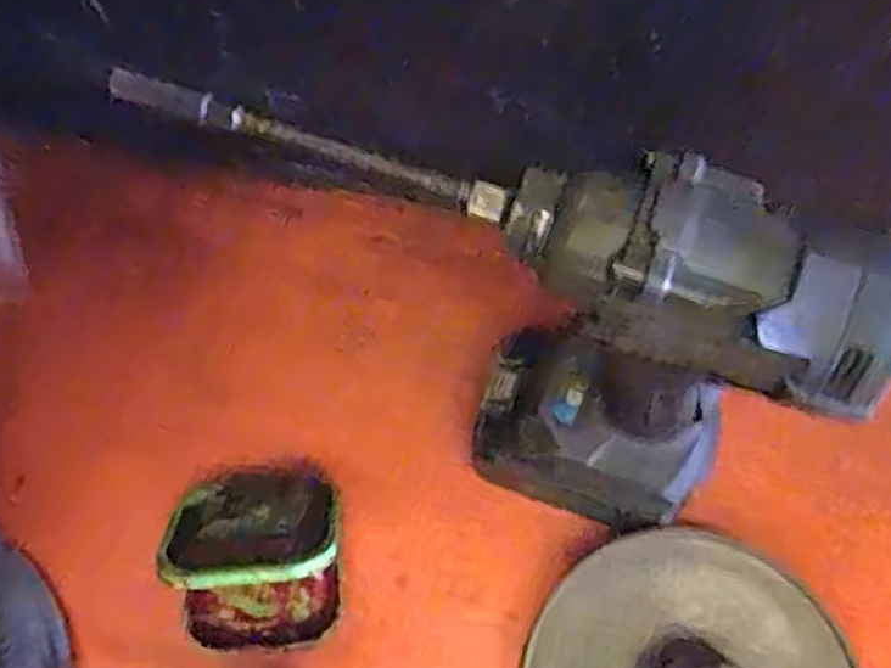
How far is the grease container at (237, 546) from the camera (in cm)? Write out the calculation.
Opposite edges: (249, 467), (247, 650)
Actual span ≈ 8.9 cm
Span in pixels = √((249 - 247)² + (650 - 467)²) = 183 px
Focal length ≈ 880 px
Distance = focal length × actual span / span in pixels = 880 × 8.9 / 183 = 42.8 cm
